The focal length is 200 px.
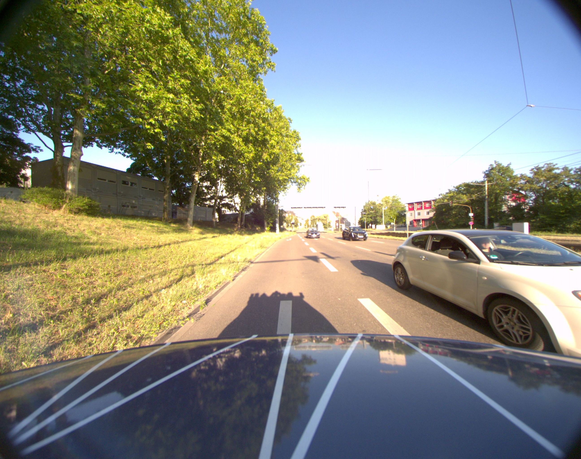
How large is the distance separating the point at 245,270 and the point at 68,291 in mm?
4763

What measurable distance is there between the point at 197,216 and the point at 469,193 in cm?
6221

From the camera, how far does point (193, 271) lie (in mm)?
7367

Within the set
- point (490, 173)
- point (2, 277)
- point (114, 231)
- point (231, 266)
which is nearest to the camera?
point (2, 277)

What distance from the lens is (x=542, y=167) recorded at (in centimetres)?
3562

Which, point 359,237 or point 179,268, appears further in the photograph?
point 359,237

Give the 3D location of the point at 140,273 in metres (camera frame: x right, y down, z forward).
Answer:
(-4.63, 1.28, 6.23)

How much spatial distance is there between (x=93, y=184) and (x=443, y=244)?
31812mm

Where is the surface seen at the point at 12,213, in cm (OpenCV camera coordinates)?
(-1093, -69, 799)

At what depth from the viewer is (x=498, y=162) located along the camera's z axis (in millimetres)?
42292

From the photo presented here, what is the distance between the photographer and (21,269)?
15.5 ft

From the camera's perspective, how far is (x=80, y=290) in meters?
4.55

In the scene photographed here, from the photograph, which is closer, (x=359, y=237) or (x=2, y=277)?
(x=2, y=277)

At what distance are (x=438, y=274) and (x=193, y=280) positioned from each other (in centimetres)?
633

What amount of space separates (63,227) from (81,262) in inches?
178

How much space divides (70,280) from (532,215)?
61.8 m

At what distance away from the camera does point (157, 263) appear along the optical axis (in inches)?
304

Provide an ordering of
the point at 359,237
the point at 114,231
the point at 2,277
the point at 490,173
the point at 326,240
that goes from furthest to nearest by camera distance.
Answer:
1. the point at 490,173
2. the point at 326,240
3. the point at 359,237
4. the point at 114,231
5. the point at 2,277

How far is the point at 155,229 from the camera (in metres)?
14.4

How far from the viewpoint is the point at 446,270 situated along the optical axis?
3477 mm

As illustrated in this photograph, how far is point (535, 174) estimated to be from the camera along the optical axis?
35391 millimetres

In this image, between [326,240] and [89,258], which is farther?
[326,240]

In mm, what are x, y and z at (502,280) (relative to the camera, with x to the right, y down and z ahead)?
(2730, 629, 2646)
